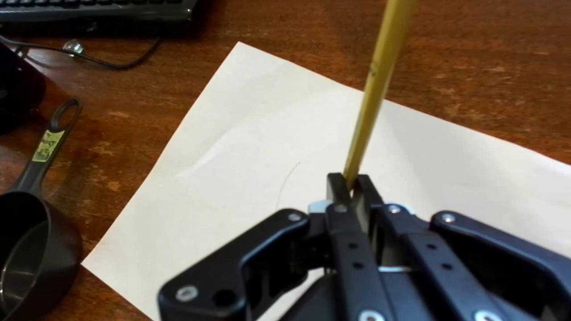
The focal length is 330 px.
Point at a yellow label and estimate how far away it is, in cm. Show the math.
Location: (50, 139)
Edge pixels: (38, 162), (54, 133)
Span in the image = sqrt((54 - 38)^2 + (162 - 133)^2) = 33 px
True span ≈ 2.4 cm
Distance = focal length * true span / span in the image = 330 * 2.4 / 33 = 24.0 cm
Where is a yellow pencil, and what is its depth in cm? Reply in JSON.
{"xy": [389, 34], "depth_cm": 9.4}
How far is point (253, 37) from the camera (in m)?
0.305
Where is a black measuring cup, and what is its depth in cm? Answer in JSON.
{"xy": [30, 265], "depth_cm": 24.6}
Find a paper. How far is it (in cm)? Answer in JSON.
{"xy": [258, 144], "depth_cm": 26.0}
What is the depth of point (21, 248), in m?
0.252
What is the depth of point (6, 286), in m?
0.242
